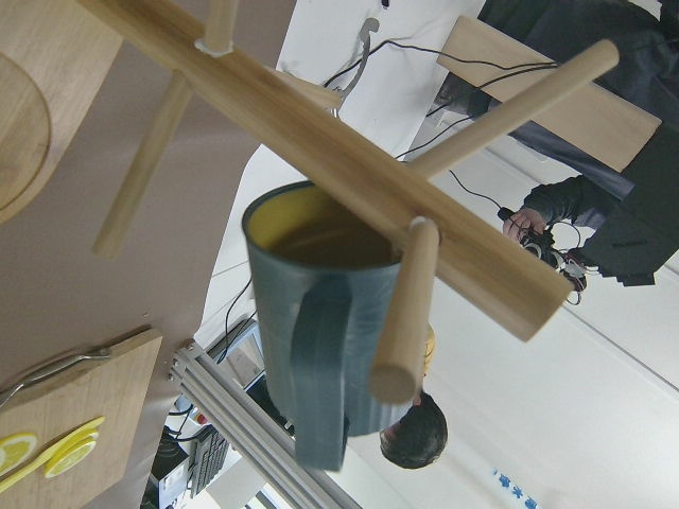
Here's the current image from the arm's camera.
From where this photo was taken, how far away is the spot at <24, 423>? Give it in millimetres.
441 mm

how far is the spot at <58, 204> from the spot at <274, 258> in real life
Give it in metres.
0.279 m

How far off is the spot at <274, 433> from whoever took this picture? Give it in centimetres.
67.8 cm

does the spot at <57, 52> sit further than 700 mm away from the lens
no

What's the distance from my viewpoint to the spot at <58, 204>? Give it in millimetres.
349 mm

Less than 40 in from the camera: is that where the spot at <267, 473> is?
yes

